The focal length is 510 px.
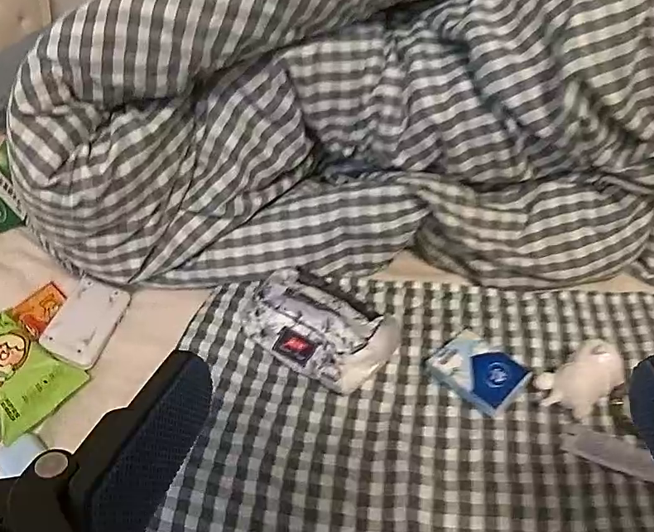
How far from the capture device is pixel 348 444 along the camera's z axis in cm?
38.7

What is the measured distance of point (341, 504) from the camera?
13.61 inches

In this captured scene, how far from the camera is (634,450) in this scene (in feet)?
1.109

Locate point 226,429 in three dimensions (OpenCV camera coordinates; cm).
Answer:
(-8.5, 13.3, 39.7)

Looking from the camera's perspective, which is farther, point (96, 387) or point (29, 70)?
point (96, 387)

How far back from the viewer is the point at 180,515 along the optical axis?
33.5cm

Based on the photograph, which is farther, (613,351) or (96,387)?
(96,387)

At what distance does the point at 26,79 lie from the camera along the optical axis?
1.064 ft

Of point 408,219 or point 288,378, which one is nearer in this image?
point 288,378

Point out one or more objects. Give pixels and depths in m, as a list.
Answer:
- white tissue pack (319, 328): 0.445 m
- blue-and-white packet (478, 375): 0.397 m
- green snack packet (9, 374): 0.390 m
- heaped checked duvet (481, 108): 0.438 m

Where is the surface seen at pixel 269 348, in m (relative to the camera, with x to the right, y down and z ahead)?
(-0.052, 0.073, 0.451)

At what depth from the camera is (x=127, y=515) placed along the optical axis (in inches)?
3.15

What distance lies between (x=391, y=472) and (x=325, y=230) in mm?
236

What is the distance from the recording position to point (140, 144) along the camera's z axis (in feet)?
1.296

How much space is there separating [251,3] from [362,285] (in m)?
0.286

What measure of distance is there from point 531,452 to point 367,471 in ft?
0.420

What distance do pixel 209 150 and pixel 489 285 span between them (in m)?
0.303

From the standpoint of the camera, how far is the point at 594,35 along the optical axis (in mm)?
346
